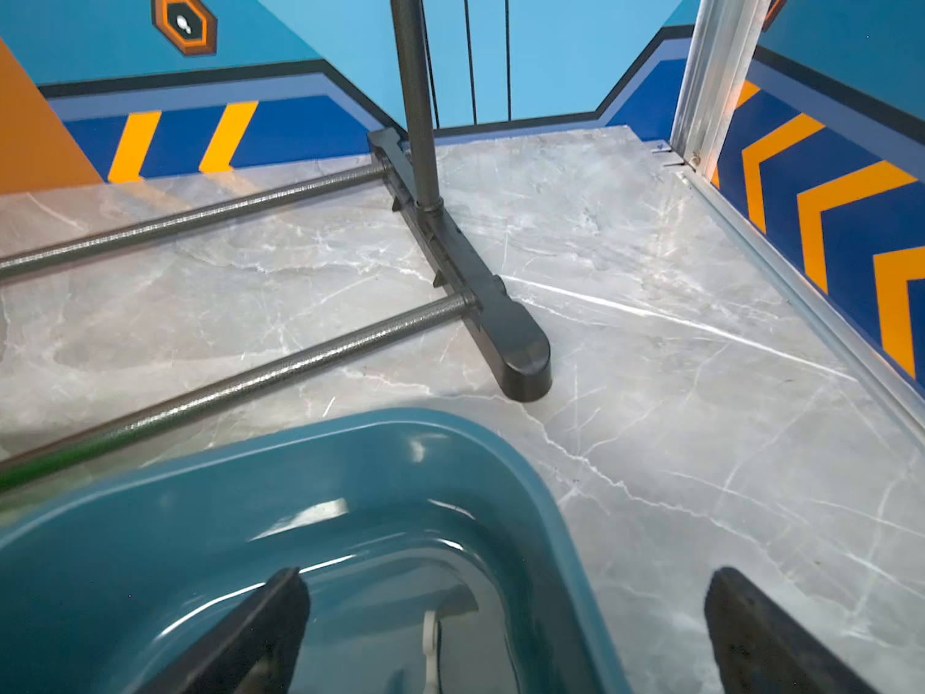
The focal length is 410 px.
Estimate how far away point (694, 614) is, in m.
0.151
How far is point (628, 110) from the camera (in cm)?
43.5
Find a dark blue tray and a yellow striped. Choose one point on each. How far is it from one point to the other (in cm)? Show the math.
Dark blue tray: pixel (414, 516), depth ~ 15.7 cm
Yellow striped: pixel (235, 118), depth ~ 37.7 cm
Gap across the image ~ 33.9 cm
Depth gap = 37.7 - 15.7 = 22.0 cm
Distance = sqrt(gap across the image**2 + depth gap**2) = sqrt(33.9**2 + 22.0**2) = 40.4 cm
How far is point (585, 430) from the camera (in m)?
0.204
